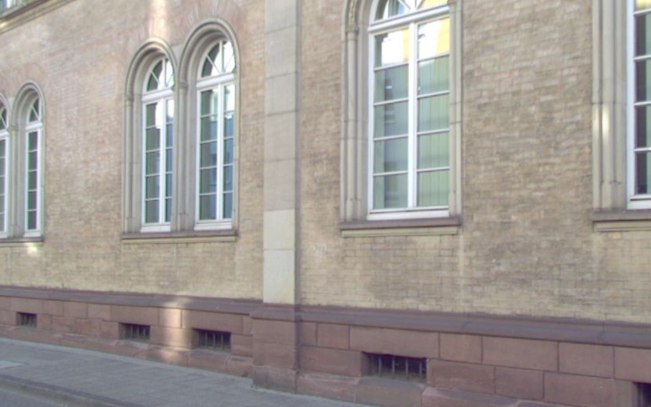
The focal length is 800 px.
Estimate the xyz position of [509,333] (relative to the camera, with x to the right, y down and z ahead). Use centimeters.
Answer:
(159, 109, 684)

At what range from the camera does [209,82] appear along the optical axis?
11.0 metres

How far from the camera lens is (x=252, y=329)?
9.73 meters

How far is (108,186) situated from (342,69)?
5400 mm

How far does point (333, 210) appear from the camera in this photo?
854 centimetres

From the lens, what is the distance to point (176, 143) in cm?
1112

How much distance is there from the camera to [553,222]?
22.0ft

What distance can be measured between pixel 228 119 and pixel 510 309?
5.42 m

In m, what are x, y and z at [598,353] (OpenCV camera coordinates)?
(2.17, 1.16, 6.25)

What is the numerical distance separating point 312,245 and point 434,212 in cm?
156

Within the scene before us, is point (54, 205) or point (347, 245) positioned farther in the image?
point (54, 205)

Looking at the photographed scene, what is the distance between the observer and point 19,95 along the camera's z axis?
14.8m

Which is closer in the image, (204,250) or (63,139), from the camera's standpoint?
(204,250)

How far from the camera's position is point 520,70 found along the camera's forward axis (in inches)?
276

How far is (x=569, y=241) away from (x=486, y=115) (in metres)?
1.38

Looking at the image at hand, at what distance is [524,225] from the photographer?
6.89 metres

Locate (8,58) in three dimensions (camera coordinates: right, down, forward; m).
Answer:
(-5.95, -2.62, 15.17)

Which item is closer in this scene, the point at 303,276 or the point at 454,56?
the point at 454,56

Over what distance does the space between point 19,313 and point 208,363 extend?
5.62m

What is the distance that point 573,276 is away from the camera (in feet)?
21.5

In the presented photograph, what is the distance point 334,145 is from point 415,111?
998 mm

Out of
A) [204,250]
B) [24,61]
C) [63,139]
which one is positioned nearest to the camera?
[204,250]

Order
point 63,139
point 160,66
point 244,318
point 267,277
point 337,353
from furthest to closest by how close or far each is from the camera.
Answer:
point 63,139, point 160,66, point 244,318, point 267,277, point 337,353
